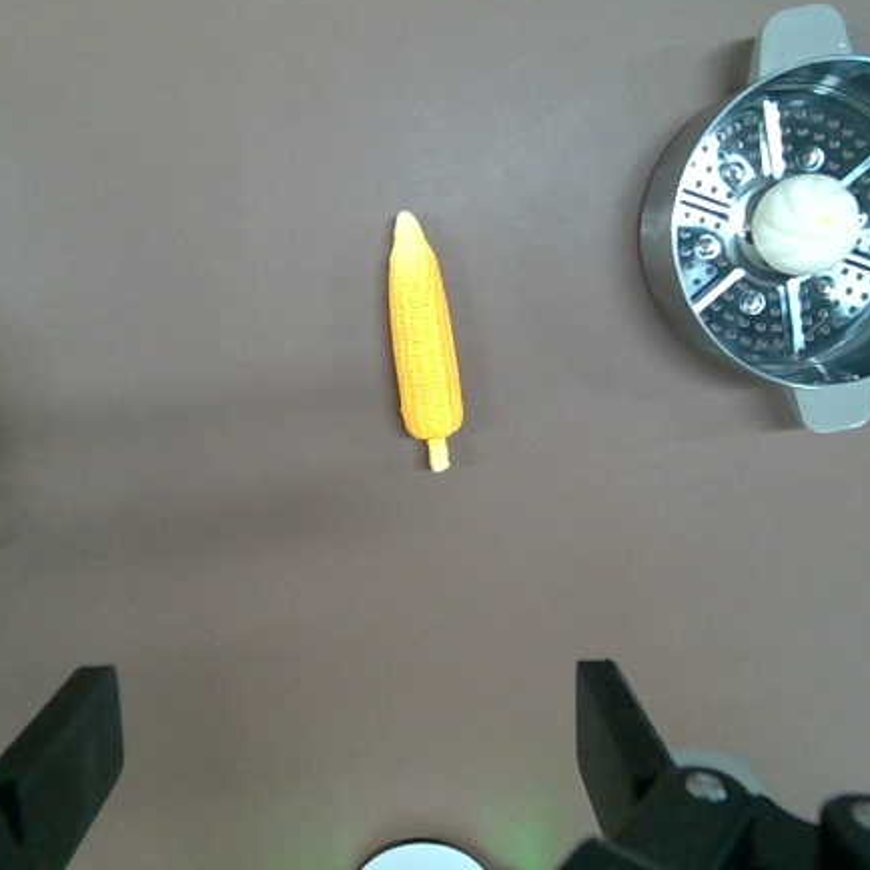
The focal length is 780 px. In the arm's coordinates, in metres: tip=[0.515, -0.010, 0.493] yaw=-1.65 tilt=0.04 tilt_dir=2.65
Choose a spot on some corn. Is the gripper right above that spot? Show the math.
Corn: pixel (425, 359)
Spot straight below the gripper: (392, 373)
Error right in the picture ≈ 0.026 m
Error up in the picture ≈ 0.016 m
Picture right, in the arm's axes = (cos(yaw), sin(yaw)) = (cos(-1.65), sin(-1.65)) = (-0.079, -0.997)
Picture up, in the arm's axes = (-sin(yaw), cos(yaw)) = (0.997, -0.079)
Move = error right × picture right + error up × picture up = 0.026 × (-0.079, -0.997) + 0.016 × (0.997, -0.079) = (0.014, -0.027) m
Goal = tip + move = (0.515, -0.010) + (0.014, -0.027) = (0.529, -0.037) m
Distance to move = √(0.014² + (-0.027)²) = 0.030 m
Lined up (within 0.02 m)? 0.030 ≥ 0.02, so no
